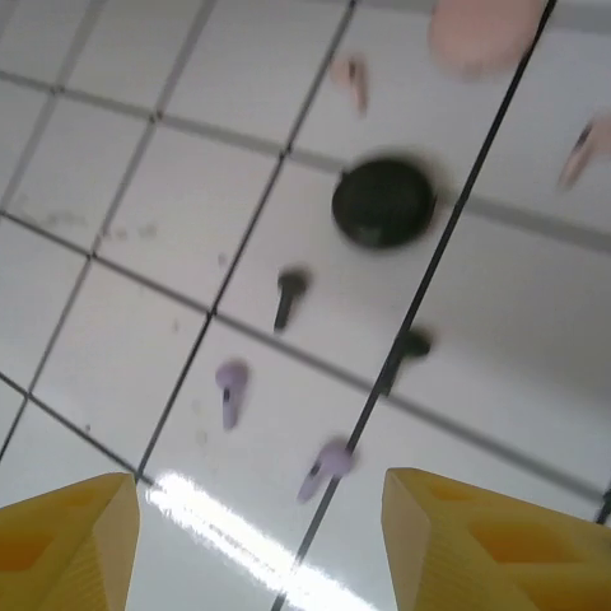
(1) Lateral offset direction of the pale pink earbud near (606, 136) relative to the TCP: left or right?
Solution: right
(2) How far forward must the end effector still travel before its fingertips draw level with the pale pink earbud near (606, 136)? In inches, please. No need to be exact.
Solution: 6 in
